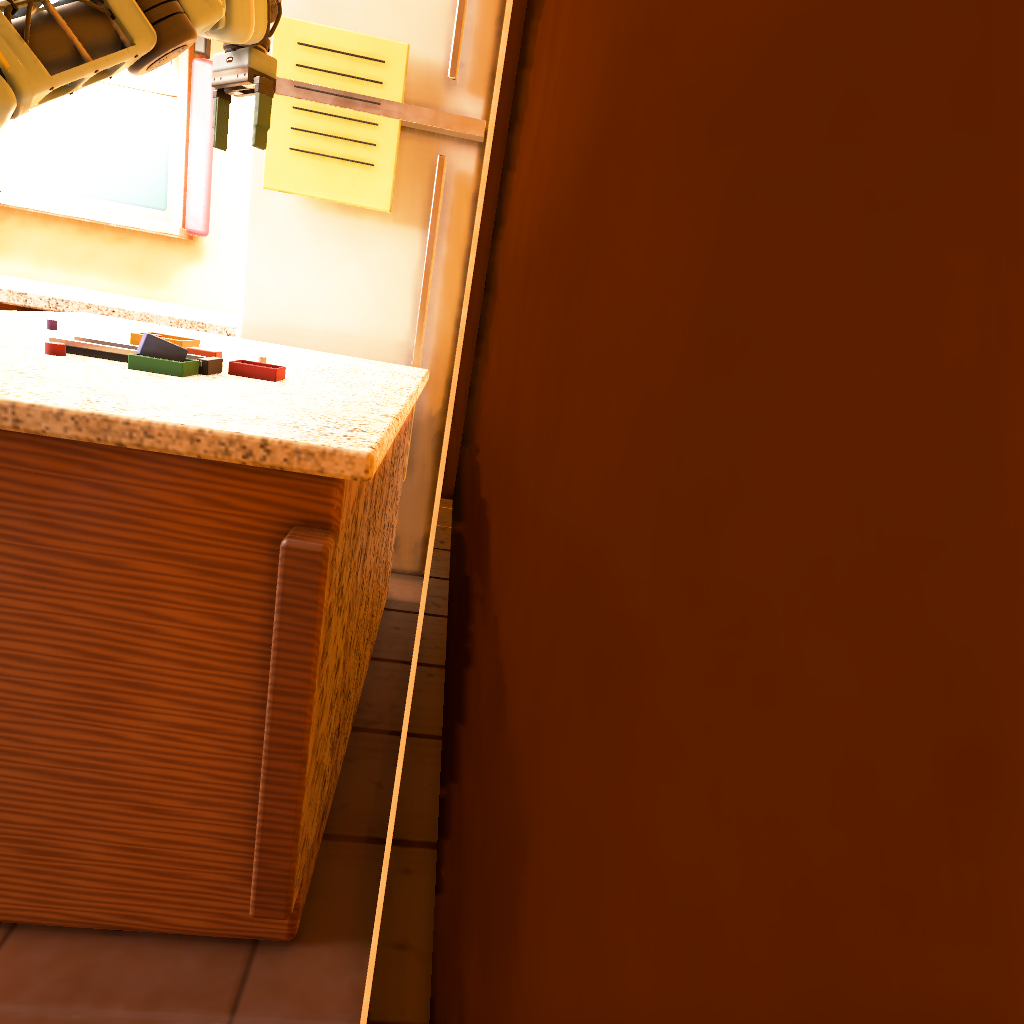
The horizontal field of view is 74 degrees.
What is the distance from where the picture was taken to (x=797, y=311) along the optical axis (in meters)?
0.205

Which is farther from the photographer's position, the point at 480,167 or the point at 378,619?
the point at 480,167

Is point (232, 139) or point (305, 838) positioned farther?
point (232, 139)

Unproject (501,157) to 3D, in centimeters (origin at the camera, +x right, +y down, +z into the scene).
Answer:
(-5.4, -182.1, 346.2)

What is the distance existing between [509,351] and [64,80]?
2.520 feet

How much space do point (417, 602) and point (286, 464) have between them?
1670mm

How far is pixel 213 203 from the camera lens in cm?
333.2

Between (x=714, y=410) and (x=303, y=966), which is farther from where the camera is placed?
(x=303, y=966)

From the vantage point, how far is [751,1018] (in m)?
0.176

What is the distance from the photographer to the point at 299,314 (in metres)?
2.371

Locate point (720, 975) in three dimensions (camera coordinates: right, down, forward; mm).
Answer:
(60, 134, 194)

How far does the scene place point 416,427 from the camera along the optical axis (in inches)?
98.71

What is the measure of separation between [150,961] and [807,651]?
121.9 cm

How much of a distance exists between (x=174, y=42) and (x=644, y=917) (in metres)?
0.986

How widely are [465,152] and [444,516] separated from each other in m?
1.802

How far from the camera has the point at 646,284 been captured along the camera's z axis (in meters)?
0.380

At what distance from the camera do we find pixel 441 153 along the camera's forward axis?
7.437 ft

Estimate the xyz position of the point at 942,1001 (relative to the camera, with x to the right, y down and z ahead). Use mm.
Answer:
(76, 86, 119)

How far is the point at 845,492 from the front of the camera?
0.168m

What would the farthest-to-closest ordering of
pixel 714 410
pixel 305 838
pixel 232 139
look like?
pixel 232 139 → pixel 305 838 → pixel 714 410

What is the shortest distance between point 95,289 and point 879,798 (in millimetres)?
4091

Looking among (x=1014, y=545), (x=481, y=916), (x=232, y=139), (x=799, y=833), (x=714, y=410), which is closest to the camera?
(x=1014, y=545)

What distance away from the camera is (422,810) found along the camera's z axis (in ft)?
4.644
